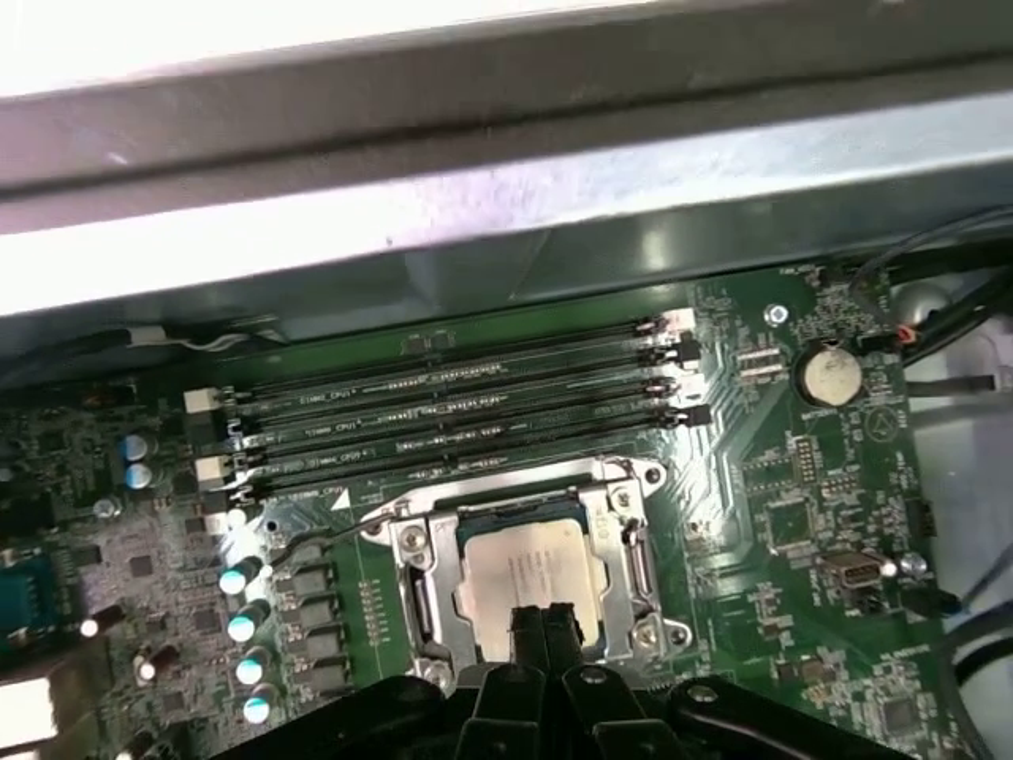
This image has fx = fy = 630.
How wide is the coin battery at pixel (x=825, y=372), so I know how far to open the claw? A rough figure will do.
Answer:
roughly 22 mm
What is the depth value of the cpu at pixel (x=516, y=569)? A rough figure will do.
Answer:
roughly 203 mm
